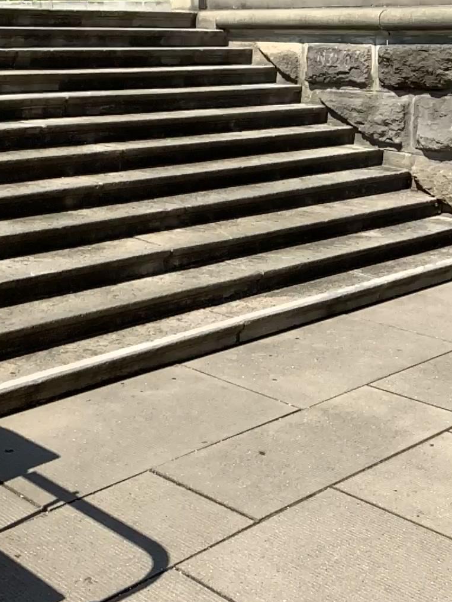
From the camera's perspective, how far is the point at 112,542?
10.1ft

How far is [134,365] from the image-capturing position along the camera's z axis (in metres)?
4.75

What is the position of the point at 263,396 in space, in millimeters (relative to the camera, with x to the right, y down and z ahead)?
(172, 440, 4310)

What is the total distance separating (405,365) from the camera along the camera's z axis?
15.3ft

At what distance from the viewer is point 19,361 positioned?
457cm

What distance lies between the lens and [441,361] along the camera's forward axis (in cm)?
471

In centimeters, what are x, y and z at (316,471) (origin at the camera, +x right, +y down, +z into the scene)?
(34, 65, 354)

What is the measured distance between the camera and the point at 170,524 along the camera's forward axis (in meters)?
3.18

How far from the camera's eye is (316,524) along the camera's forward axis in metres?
3.15

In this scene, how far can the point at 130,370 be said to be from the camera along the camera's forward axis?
186 inches

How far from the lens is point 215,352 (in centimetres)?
492
